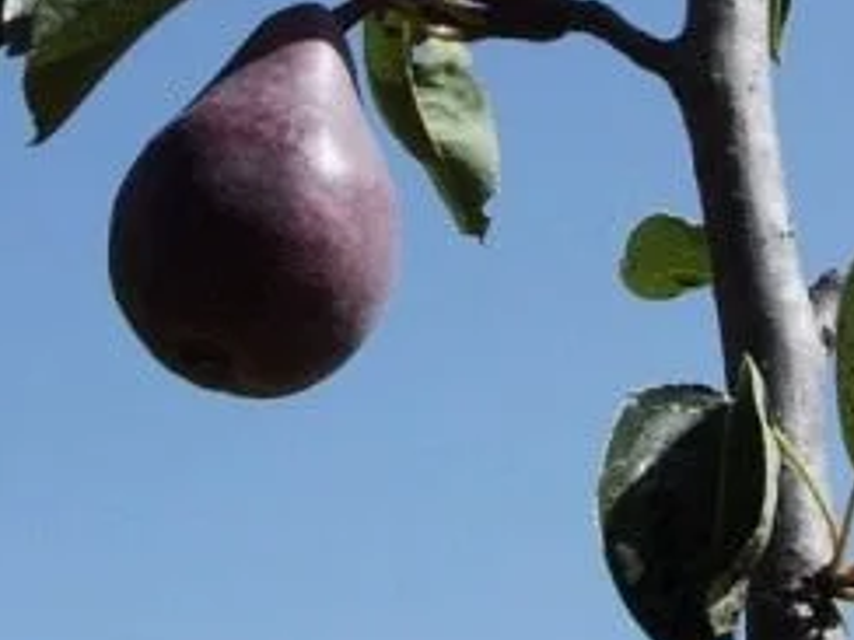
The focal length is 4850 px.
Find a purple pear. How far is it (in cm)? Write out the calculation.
Location: (260, 218)
Edges: (218, 386), (313, 5)
Size in pixels = sqrt((313 - 218)^2 + (386 - 5)^2) = 393 px
Actual size ≈ 8.4 cm
Distance = focal length * actual size / size in pixels = 4850 * 8.4 / 393 = 103.7 cm
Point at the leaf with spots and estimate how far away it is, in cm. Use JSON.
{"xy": [687, 512], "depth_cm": 91.1}
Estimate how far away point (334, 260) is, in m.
1.045
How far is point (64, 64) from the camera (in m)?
1.109
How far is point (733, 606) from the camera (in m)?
0.913
